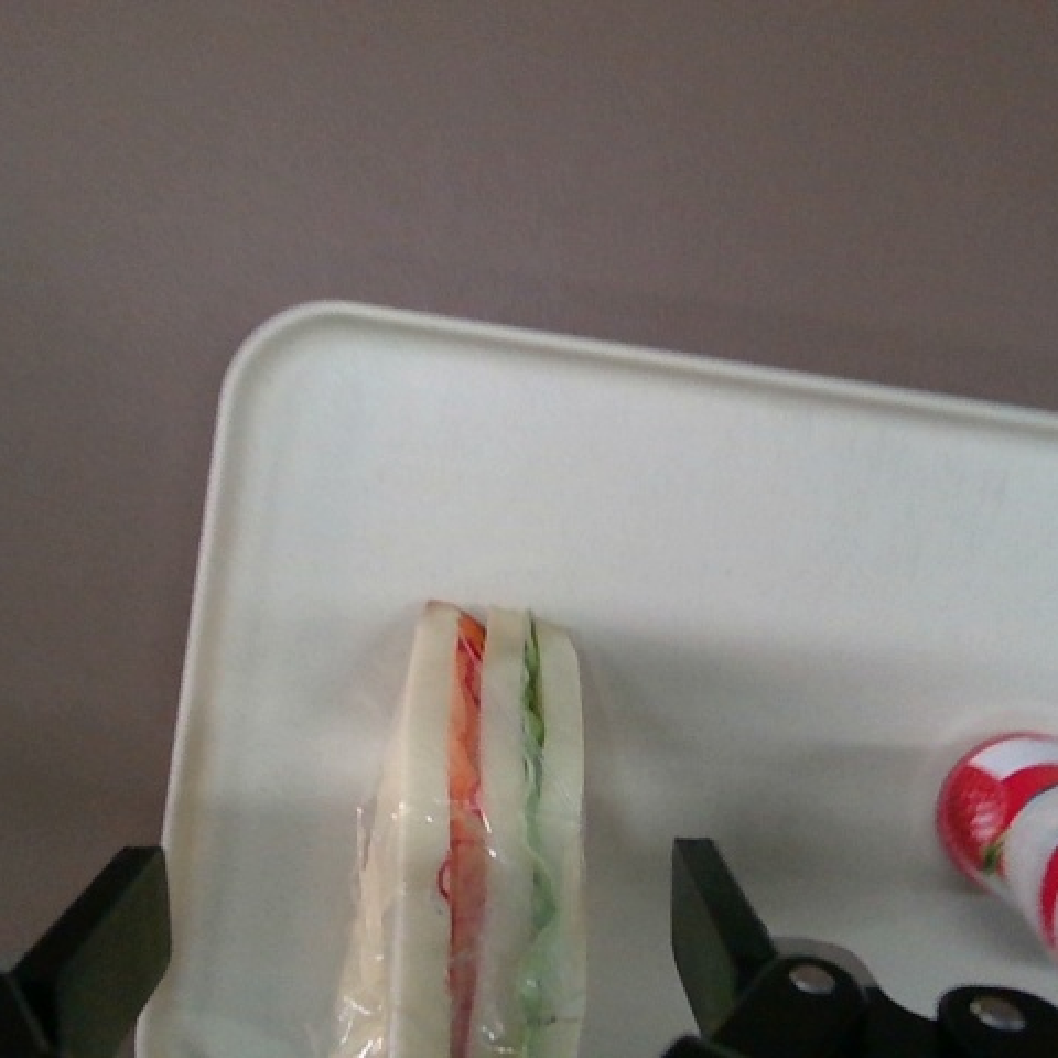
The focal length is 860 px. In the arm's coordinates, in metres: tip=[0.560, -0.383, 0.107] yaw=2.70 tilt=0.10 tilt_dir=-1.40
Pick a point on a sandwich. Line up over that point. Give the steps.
Sandwich: at (477, 862)
Spot straight below the gripper: (436, 745)
Gap right in the image ≈ 0.010 m
Gap up in the image ≈ -0.023 m
Image right, in the arm's axes = (cos(yaw), sin(yaw)) = (cos(2.70), sin(2.70)) = (-0.904, 0.427)
Image up, in the arm's axes = (-sin(yaw), cos(yaw)) = (-0.427, -0.904)
Move = gap right × image right + gap up × image up = 0.010 × (-0.904, 0.427) + (-0.023) × (-0.427, -0.904) = (0.001, 0.025) m
New position = tip + move = (0.560, -0.383) + (0.001, 0.025) = (0.561, -0.358) m
Length of the move = √(0.001² + 0.025²) = 0.025 m
Lined up before moving (within 0.02 m)? 0.025 ≥ 0.02, so no
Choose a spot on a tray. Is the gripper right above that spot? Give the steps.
Tray: at (759, 554)
Spot straight below the gripper: (436, 745)
Gap right in the image ≈ 0.091 m
Gap up in the image ≈ 0.040 m
Image right, in the arm's axes = (cos(yaw), sin(yaw)) = (cos(2.70), sin(2.70)) = (-0.904, 0.427)
Image up, in the arm's axes = (-sin(yaw), cos(yaw)) = (-0.427, -0.904)
Move = gap right × image right + gap up × image up = 0.091 × (-0.904, 0.427) + 0.040 × (-0.427, -0.904) = (-0.099, 0.003) m
New position = tip + move = (0.560, -0.383) + (-0.099, 0.003) = (0.461, -0.380) m
Length of the move = √((-0.099)² + 0.003²) = 0.099 m
Lined up (within 0.02 m)? 0.099 ≥ 0.02, so no
